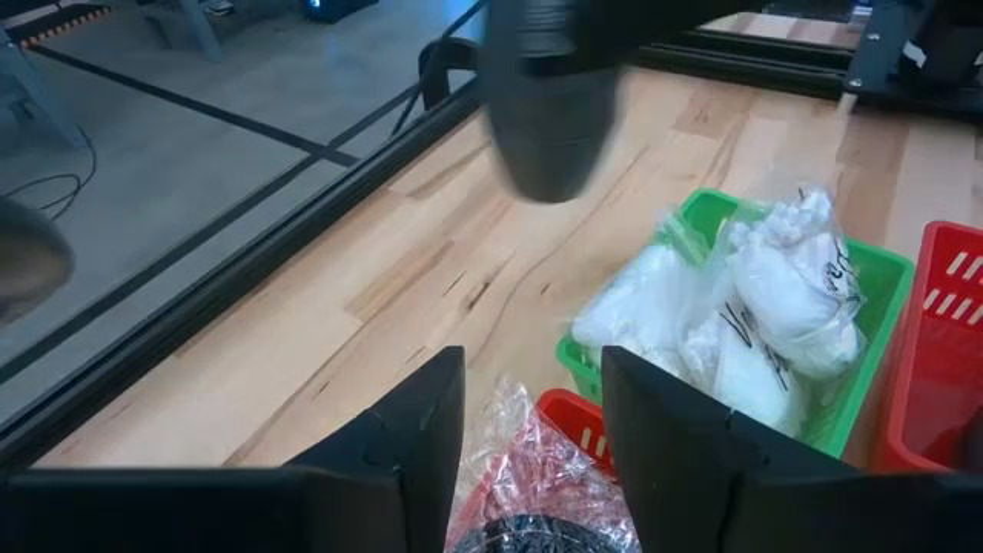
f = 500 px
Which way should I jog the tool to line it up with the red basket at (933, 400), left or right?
My answer: right.
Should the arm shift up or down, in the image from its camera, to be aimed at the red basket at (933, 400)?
Needs to go down.
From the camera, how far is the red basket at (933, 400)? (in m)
The camera is 0.250 meters from the red basket at (933, 400).
